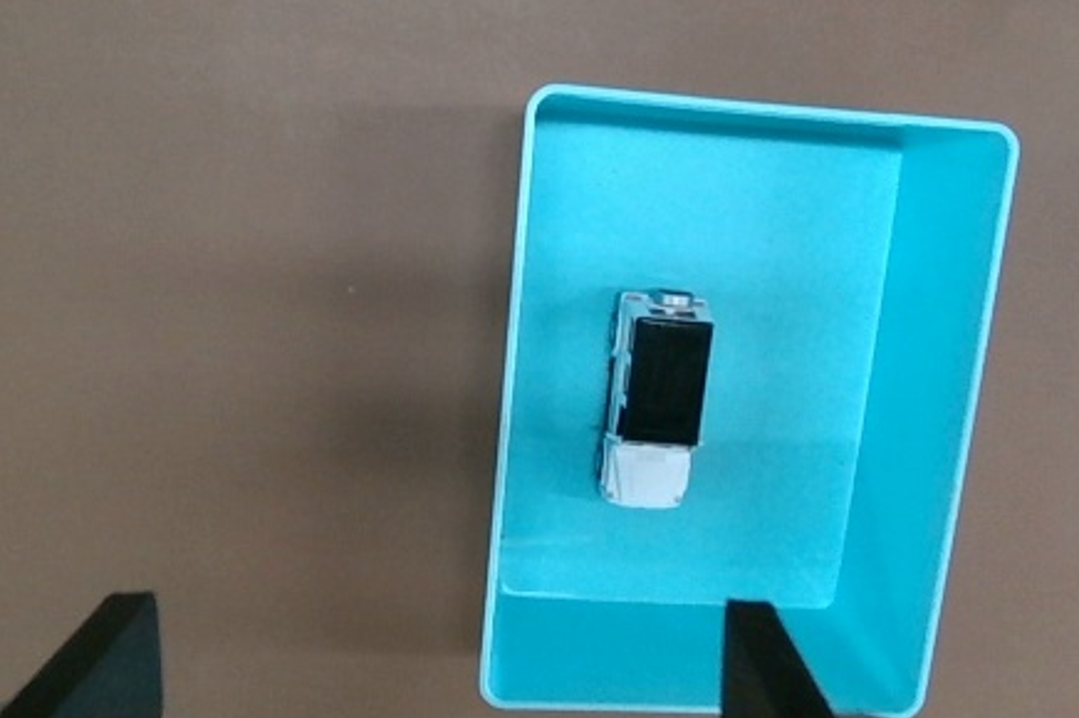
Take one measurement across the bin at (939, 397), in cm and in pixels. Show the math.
True size ≈ 25.4 cm
Opposite edges: (504, 394), (969, 435)
Size in the image = √((969 − 504)² + (435 − 394)²) = 467 px
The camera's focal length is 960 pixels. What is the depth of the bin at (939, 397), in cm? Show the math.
Distance = focal length × true size ÷ size in the image = 960 × 25.4 ÷ 467 = 52.2 cm
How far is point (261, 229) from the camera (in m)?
0.546
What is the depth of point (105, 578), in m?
0.574
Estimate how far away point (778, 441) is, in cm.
58.7
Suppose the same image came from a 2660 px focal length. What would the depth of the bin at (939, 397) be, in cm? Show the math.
Distance = focal length × true size ÷ size in the image = 2660 × 25.4 ÷ 467 = 144.7 cm
